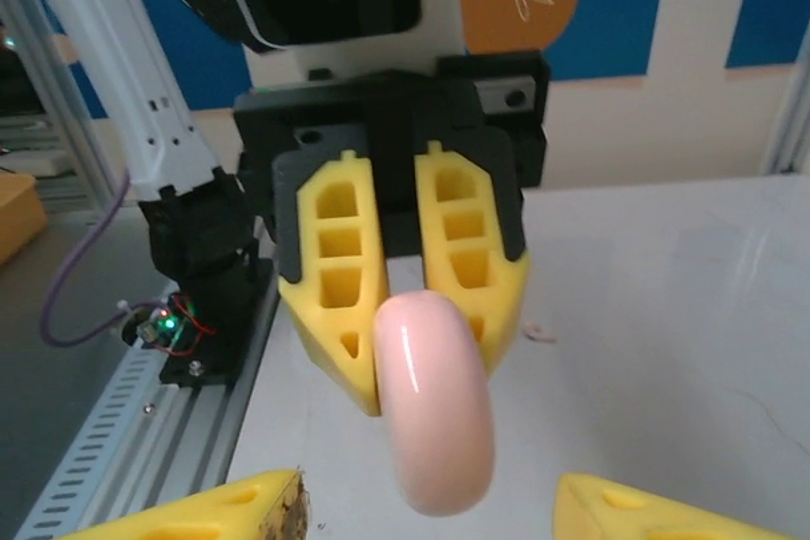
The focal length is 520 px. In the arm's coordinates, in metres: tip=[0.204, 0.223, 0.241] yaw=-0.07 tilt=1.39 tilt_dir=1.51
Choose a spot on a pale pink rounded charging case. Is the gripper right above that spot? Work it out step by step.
Pale pink rounded charging case: at (430, 369)
Spot straight below the gripper: (431, 521)
Offset right in the image: about 0.001 m
Offset up in the image: about 0.020 m
Image right, in the arm's axes = (cos(yaw), sin(yaw)) = (cos(-0.07), sin(-0.07)) = (0.998, -0.070)
Image up, in the arm's axes = (-sin(yaw), cos(yaw)) = (0.070, 0.998)
Move = offset right * image right + offset up * image up = 0.001 * (0.998, -0.070) + 0.020 * (0.070, 0.998) = (0.002, 0.020) m
New position = tip + move = (0.204, 0.223) + (0.002, 0.020) = (0.206, 0.243) m
Length of the move = sqrt(0.002^2 + 0.020^2) = 0.02010 m
Lined up (within 0.02 m)? 0.02010 >= 0.02, so no
